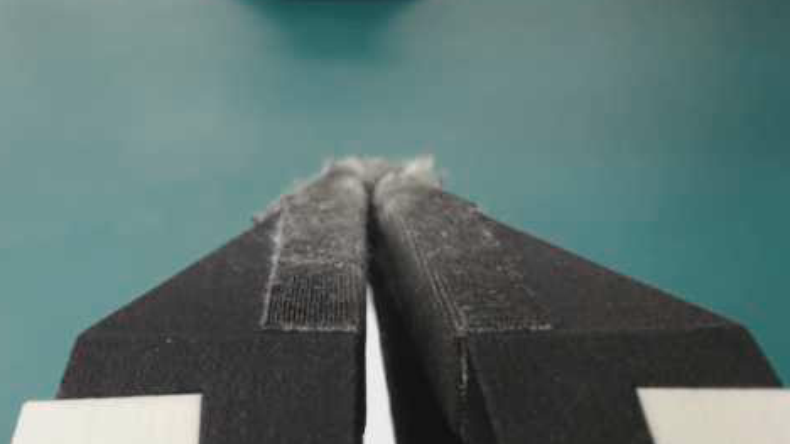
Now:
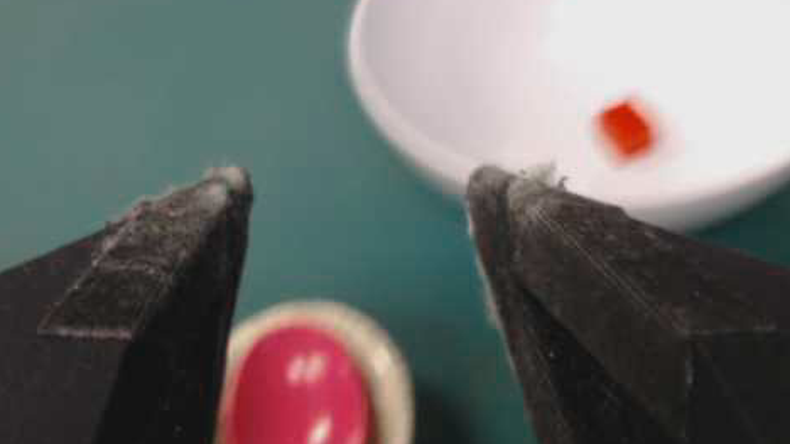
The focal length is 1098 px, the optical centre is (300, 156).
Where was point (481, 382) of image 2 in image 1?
out of view
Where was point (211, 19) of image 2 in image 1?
[81, 258]
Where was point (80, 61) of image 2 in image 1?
out of view
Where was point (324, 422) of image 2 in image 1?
out of view
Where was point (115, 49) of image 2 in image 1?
out of view
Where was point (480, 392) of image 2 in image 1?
out of view
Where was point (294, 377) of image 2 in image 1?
out of view
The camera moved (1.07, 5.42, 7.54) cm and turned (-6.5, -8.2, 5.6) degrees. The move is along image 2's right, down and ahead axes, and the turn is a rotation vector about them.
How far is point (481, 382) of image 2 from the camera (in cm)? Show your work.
Match in image 1: out of view, so can't triangulate
Estimated depth ~ 32.7 cm
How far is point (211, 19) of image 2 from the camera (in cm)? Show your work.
Match in image 1: (81, 258)
Lens distortion: small
With the camera's turn undone = (81, 258) rotated by (6.5, 8.2, -5.6) degrees = (246, 145)
Shift in y = 145 - 19 = 126 px
Pixels from centre = 145 - 156 = -11 px
Depth = (focal length * move down - pixels from centre * move ahead) / shift = (1098 * 5.42 - (-11) * 7.54) / 126 = (5951.16 - (-82.94)) / 126 = 6034.1 / 126 = 47.9 cm
